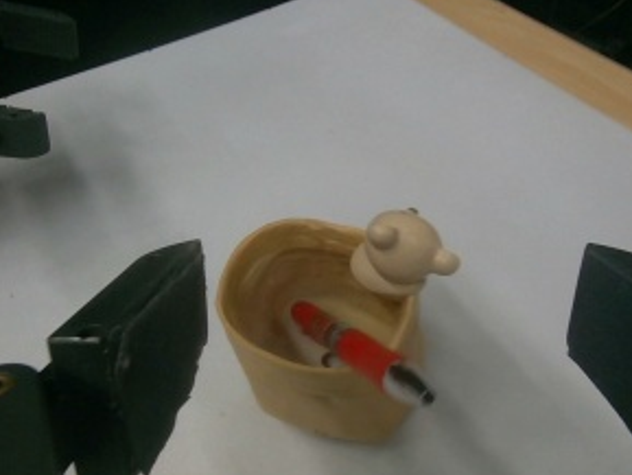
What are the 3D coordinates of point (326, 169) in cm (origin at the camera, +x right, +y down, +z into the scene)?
(0.8, -4.7, 33.2)

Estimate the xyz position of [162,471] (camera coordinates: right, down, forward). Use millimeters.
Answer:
(-69, 106, 216)

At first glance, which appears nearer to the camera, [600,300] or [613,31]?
[600,300]

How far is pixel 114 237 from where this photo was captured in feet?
1.01

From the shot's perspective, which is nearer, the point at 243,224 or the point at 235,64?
the point at 243,224

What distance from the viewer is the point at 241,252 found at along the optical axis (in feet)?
0.64

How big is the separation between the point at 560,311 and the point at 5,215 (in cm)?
35.4

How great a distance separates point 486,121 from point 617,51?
56.07 inches

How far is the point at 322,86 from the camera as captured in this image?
39.6cm

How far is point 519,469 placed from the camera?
8.04 inches

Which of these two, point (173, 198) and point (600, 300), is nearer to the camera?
point (600, 300)

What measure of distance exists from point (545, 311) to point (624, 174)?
13.1 centimetres

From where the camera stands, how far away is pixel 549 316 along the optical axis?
249 mm

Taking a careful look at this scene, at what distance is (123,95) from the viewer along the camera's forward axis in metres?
0.41

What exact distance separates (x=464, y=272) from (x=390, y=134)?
129 mm

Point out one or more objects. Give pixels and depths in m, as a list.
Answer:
- red pen (353, 349): 0.158 m
- tan bear-headed cup (331, 401): 0.176 m

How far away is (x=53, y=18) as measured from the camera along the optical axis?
0.931ft

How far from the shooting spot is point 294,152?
0.35 m
